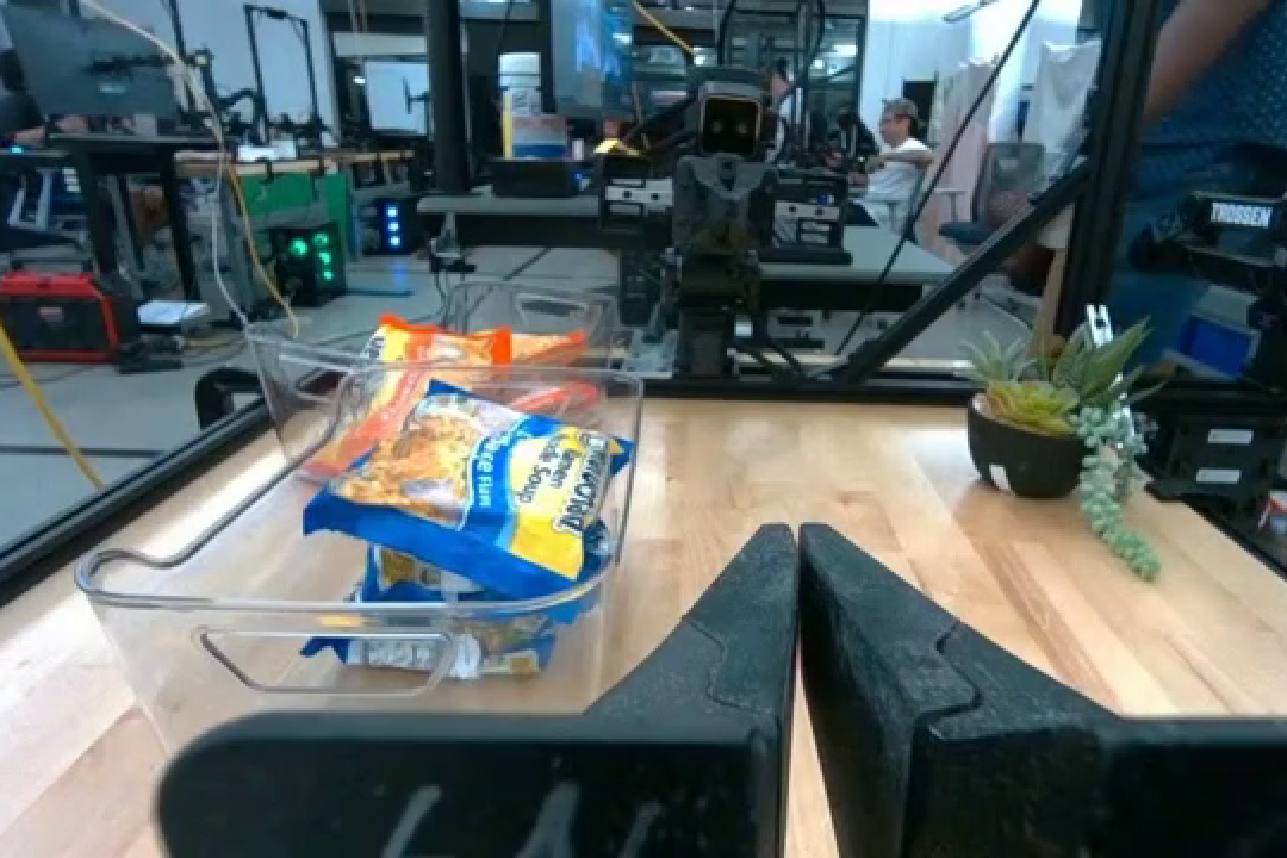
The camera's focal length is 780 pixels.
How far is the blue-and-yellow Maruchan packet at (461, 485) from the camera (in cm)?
34.5
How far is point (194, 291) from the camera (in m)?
3.850
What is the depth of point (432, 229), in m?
1.139
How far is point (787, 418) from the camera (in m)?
0.703
